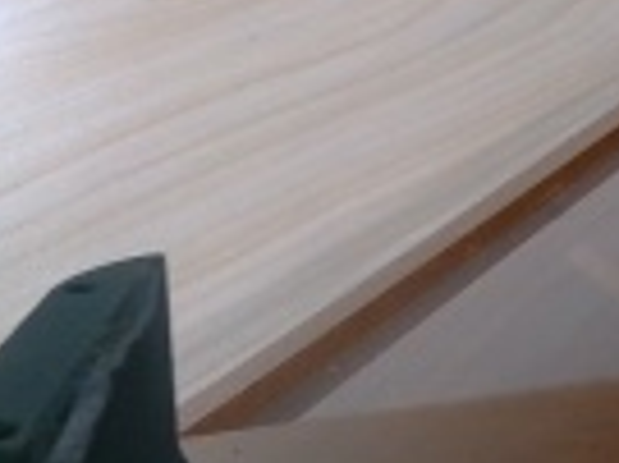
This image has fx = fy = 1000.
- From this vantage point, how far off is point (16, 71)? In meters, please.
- 0.301 meters
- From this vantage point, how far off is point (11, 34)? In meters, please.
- 0.313 meters
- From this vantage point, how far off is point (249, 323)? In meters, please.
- 0.254 meters
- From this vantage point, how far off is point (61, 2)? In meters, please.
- 0.327 meters
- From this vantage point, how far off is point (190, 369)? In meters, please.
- 0.241 meters
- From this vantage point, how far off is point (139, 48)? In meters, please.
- 0.319 meters
